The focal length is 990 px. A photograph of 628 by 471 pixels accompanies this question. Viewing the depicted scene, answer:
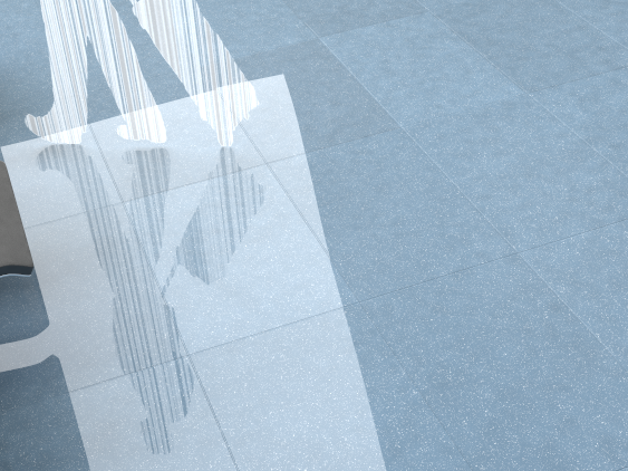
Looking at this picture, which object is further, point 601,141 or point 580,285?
point 601,141

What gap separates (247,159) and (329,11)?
3.63 feet

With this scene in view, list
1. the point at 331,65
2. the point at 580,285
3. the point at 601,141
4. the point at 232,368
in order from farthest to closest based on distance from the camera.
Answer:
the point at 331,65 → the point at 601,141 → the point at 580,285 → the point at 232,368

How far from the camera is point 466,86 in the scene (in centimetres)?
359

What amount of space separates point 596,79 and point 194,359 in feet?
6.17

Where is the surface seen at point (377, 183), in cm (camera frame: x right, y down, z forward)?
(20, -17, 316)

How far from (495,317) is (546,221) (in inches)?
17.7

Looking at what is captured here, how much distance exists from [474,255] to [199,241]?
31.9 inches

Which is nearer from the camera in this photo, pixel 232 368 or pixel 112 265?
pixel 232 368

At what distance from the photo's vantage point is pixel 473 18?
13.1 ft

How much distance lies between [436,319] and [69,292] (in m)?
1.04

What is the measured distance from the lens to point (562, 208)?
119 inches

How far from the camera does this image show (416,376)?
2509 mm

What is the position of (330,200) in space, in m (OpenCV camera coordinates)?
(0.05, -0.11, 3.10)

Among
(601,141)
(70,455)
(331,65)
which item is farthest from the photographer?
(331,65)

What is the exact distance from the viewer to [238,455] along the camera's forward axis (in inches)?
91.8

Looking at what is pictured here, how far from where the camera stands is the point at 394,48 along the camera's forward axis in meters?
3.84

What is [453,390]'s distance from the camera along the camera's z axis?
247 centimetres

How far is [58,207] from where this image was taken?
10.3 ft

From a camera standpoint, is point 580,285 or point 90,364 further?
point 580,285

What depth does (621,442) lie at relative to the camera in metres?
2.33

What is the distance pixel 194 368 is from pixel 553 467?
91 cm

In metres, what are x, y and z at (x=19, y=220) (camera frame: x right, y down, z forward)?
(-0.74, -0.04, 2.44)
